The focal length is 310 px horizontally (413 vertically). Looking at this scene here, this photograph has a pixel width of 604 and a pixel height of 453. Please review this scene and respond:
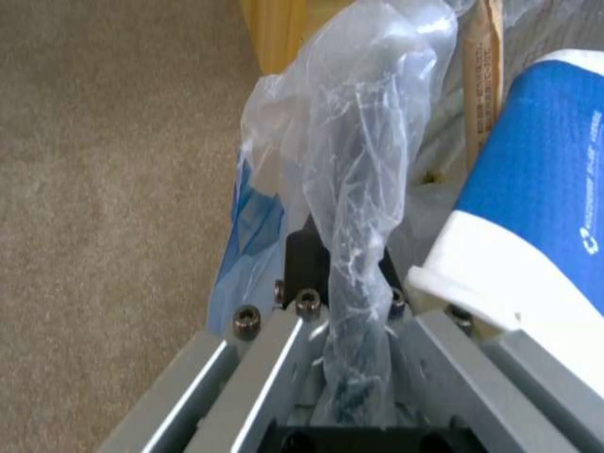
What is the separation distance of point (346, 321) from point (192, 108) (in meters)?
0.458

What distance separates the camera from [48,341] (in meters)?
0.326

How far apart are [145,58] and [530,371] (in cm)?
58.4

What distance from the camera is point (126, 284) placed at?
1.192ft

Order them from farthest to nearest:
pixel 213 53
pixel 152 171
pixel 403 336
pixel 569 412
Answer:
1. pixel 213 53
2. pixel 152 171
3. pixel 403 336
4. pixel 569 412

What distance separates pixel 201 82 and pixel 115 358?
0.340 metres

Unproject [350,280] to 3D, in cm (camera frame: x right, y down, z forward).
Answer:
(1.6, 1.2, 9.6)

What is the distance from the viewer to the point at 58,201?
38.3 centimetres

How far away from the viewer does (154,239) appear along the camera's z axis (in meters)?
0.390

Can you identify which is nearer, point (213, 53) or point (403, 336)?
point (403, 336)

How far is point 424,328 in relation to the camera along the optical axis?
81mm

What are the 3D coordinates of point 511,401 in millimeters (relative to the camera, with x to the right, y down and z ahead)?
(45, 27, 63)

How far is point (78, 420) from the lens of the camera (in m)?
0.305

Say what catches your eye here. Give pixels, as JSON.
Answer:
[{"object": "brown paper-wrapped stick", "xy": [481, 82]}]

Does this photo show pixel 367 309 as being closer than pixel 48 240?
Yes

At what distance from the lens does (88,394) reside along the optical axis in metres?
0.315

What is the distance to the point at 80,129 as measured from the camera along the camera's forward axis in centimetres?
42.9

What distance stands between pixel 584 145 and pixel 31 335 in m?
0.464
